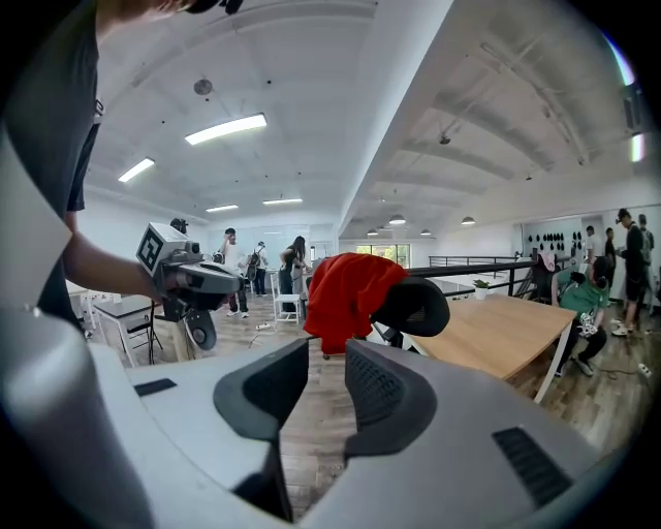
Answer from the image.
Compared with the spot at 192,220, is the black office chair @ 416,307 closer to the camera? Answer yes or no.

Yes.

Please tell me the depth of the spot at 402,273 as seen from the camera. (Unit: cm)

It's roughly 27.0cm from the lens.

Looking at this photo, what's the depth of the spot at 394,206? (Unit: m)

Somewhere near 5.768m.

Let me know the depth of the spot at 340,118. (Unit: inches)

It's 91.0in away.

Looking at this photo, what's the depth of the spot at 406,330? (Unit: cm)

Approximately 33.6cm.

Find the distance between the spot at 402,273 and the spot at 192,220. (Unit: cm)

Around 716.1cm.

